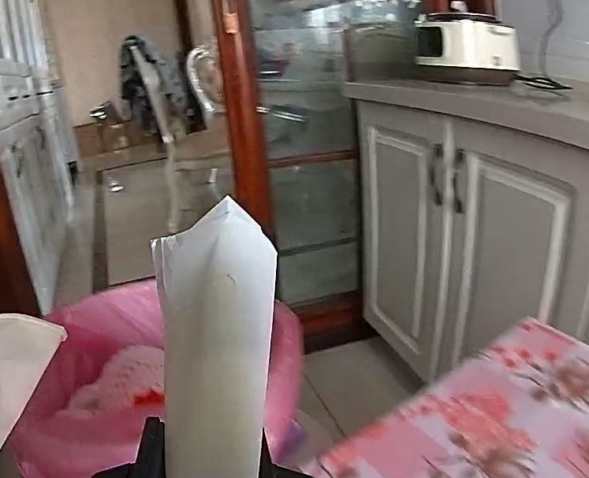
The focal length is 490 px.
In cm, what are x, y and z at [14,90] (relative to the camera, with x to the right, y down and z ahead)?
(-111.0, -66.4, 171.0)

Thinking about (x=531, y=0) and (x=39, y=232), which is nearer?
(x=531, y=0)

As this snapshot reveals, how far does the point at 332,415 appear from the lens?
47.78 inches

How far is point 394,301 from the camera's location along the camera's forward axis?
1.264 m

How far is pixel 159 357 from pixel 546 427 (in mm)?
328

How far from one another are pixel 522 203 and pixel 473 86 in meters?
0.483

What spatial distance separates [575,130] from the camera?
59.7 centimetres

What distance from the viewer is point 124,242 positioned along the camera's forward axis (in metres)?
2.558

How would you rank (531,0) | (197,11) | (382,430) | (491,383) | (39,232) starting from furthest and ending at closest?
(197,11), (39,232), (531,0), (491,383), (382,430)

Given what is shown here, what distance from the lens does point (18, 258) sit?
1189mm

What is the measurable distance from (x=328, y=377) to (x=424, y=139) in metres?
0.731

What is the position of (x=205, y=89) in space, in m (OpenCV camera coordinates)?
(-0.610, -1.108, 3.413)

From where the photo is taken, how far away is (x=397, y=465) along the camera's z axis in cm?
31.8

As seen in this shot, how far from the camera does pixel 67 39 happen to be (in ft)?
15.455

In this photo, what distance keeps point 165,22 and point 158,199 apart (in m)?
2.958

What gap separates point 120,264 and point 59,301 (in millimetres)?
409

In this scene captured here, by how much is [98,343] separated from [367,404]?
0.963 m

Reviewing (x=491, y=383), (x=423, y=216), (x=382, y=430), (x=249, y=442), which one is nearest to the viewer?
(x=249, y=442)

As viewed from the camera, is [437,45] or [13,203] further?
[13,203]

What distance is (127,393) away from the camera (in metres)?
0.323

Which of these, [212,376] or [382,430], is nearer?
[212,376]

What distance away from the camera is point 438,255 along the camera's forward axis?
1.034 metres

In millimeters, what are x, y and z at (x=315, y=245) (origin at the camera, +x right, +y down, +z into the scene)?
(65, 19, 1538)
